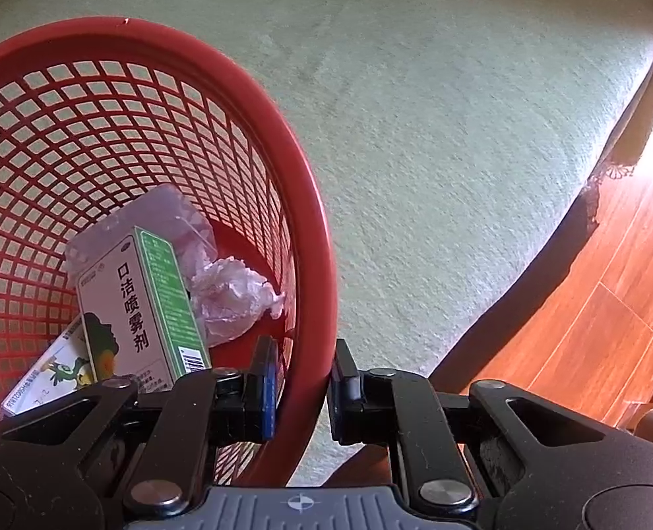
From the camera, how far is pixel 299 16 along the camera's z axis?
37.0 centimetres

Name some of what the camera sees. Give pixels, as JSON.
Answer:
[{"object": "flat printed packet", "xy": [51, 377]}, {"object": "green-and-white carton", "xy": [144, 298]}]

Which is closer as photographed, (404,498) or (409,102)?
(404,498)

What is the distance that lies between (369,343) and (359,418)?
0.782 feet

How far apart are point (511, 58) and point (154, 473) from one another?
41.0cm

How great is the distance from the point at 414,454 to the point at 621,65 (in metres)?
0.465

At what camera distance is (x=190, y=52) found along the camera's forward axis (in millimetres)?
120

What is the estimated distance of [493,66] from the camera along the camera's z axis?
0.369m

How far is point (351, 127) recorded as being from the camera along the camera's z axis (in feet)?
1.154

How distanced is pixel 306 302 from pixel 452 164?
0.892ft

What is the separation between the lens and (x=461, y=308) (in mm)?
348

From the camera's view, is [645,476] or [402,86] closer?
[645,476]

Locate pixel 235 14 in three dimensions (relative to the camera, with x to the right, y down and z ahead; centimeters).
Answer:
(-7.3, -20.5, 37.0)

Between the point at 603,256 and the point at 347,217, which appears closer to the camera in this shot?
the point at 347,217

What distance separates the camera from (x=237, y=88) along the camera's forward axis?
0.390 feet

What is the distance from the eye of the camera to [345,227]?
341mm

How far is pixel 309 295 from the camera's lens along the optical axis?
0.113 m

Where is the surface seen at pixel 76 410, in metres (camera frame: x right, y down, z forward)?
(-0.044, 0.027, 0.079)
